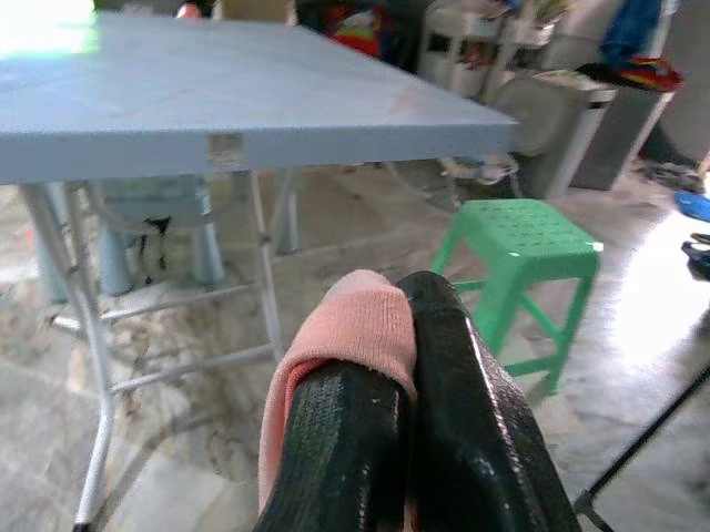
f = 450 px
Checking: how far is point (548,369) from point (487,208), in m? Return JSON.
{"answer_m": 0.443}
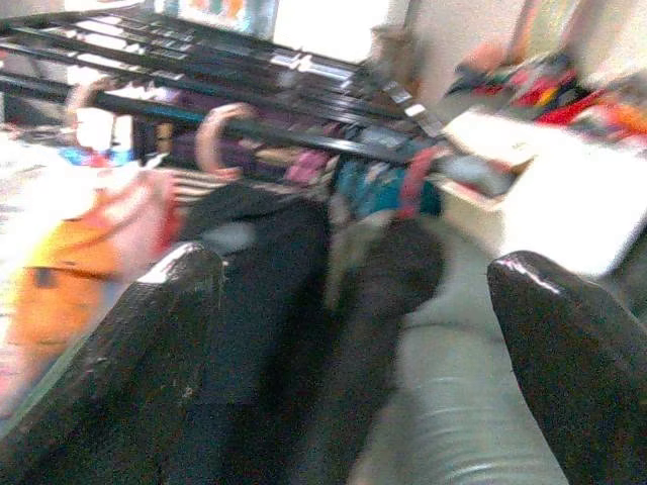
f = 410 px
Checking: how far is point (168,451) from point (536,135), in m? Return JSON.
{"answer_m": 0.943}
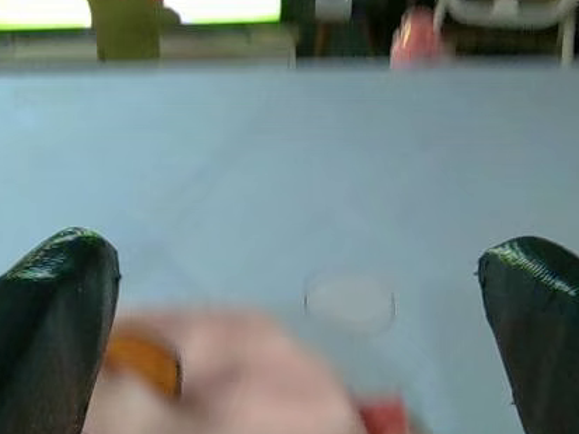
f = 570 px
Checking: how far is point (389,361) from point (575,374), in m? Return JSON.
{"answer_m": 0.206}
